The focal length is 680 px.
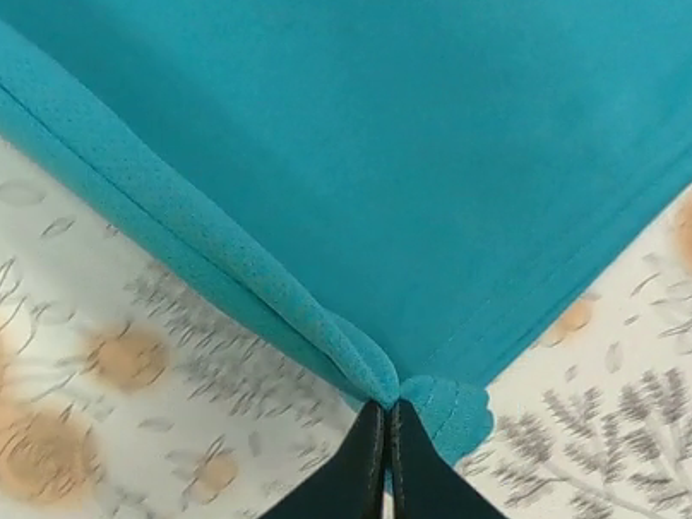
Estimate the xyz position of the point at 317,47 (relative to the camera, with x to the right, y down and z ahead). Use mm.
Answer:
(-8, -63, 209)

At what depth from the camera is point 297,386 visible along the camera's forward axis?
0.215 metres

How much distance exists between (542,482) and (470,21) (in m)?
0.158

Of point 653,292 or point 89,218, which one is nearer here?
point 89,218

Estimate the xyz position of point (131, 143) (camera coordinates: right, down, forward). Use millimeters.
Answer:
(-60, -32, 198)

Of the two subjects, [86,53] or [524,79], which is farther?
[524,79]

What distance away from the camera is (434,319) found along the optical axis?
22.0 cm

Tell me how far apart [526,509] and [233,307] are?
0.127m

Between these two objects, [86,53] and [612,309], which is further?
[612,309]

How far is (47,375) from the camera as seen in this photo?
201 millimetres

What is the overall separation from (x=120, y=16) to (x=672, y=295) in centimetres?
20.3

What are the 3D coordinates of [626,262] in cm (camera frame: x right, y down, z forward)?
(10.0, 0.1, 23.4)

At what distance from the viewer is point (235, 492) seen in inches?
8.35

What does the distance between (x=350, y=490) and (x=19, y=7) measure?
0.560ft

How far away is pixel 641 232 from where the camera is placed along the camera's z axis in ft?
0.764

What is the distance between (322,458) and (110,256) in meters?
0.091

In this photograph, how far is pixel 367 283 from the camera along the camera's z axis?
21.5cm

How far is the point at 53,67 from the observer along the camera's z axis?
0.643 feet

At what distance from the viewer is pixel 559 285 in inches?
8.96

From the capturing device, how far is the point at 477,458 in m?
0.226

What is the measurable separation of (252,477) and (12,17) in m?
0.149
